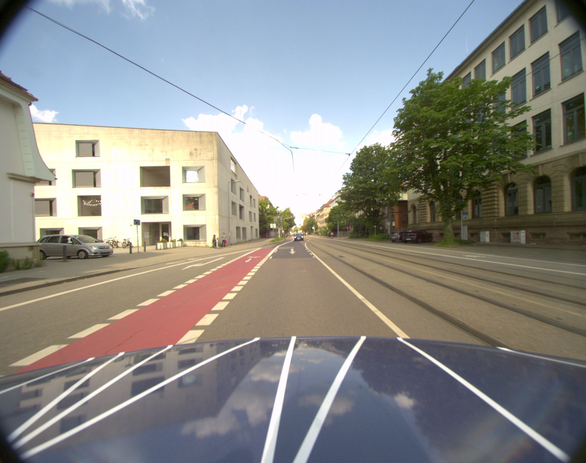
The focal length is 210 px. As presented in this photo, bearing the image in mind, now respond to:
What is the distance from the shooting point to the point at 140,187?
79.6ft

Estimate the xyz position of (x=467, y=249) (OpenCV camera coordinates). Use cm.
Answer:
(1361, 120, 1612)

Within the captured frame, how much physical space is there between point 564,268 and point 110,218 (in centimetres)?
3605

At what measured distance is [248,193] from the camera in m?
40.7

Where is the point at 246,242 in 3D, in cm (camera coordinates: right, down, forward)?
(-850, 148, 3680)

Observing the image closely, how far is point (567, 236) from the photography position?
569 inches

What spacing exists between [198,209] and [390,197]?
2750 centimetres

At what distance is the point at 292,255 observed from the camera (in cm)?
1505

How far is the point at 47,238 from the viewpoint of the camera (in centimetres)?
1318

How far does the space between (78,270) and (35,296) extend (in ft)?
14.4

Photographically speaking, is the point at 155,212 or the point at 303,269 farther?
the point at 155,212

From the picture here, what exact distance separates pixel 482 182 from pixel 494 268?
13680 millimetres

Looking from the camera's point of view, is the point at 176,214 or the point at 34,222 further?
the point at 176,214

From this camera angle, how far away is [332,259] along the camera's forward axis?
12199 mm

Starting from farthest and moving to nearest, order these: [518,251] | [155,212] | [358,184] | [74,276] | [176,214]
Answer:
[358,184]
[155,212]
[176,214]
[518,251]
[74,276]

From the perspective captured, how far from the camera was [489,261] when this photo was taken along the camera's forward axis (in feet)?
33.6

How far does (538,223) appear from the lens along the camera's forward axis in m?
16.1

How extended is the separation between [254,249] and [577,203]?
1055 inches

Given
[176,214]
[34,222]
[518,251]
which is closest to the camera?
[34,222]

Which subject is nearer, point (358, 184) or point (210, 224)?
point (210, 224)

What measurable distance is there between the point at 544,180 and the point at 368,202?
19.6 m

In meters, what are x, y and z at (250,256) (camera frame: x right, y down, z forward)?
(-3.17, 1.65, 15.05)

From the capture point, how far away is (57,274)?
9.02 meters
